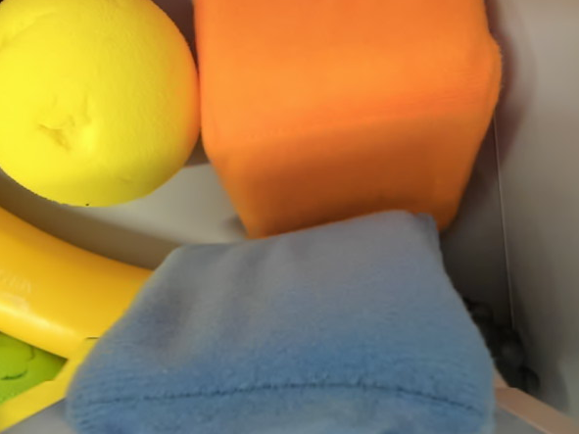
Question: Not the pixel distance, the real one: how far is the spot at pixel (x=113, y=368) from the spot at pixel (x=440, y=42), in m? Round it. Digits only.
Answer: 0.10

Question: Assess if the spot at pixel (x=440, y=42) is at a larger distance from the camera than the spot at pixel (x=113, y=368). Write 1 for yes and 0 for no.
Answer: 1

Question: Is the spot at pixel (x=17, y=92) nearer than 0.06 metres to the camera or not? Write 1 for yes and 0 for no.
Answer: 0

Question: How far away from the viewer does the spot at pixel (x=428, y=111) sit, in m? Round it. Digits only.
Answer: 0.12

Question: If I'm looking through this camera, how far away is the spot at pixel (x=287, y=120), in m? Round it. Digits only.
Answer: 0.13

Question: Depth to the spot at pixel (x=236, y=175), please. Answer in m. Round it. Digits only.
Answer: 0.14

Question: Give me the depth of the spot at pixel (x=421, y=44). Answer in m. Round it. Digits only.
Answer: 0.12

